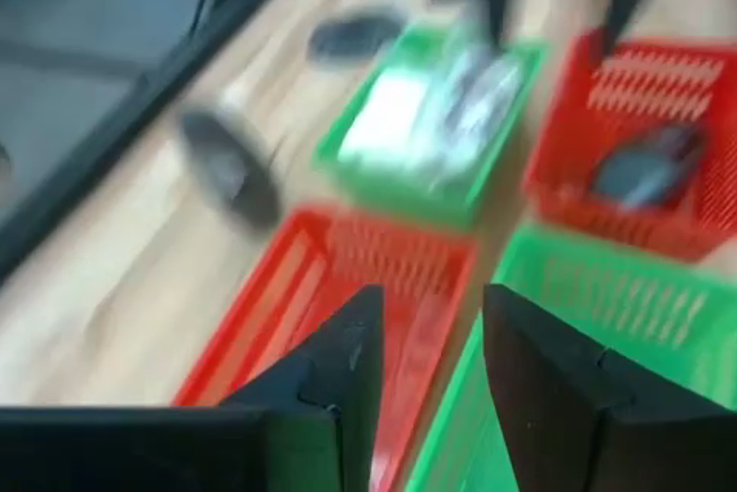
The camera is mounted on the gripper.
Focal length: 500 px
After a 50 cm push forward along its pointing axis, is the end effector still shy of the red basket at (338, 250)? no
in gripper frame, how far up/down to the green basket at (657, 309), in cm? down by 7.4 cm
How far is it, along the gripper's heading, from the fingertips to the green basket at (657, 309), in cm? 12.7 cm
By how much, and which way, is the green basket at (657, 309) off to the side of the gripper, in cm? right by 12.4 cm
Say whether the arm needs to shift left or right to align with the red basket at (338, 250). left
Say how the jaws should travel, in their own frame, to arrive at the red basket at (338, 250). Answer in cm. left by 4.6 cm, then down by 7.0 cm, then forward by 19.2 cm
